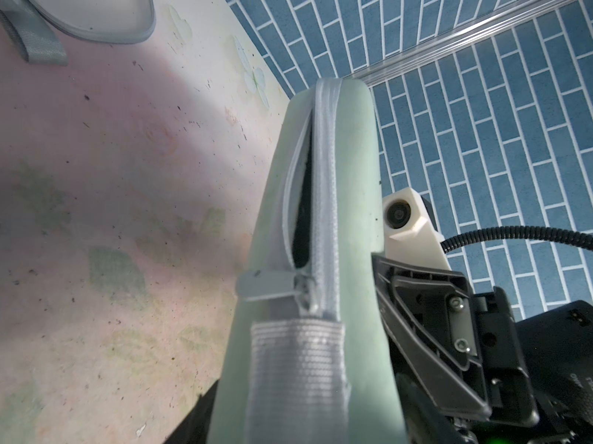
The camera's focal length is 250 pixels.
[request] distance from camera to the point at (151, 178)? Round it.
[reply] 9 in from the camera.
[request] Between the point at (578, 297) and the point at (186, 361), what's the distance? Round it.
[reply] Around 28 in.
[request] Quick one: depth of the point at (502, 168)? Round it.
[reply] 21 in from the camera.
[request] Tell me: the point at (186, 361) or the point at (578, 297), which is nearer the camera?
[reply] The point at (186, 361) is closer to the camera.
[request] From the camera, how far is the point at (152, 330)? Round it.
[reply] It's roughly 7 in from the lens.
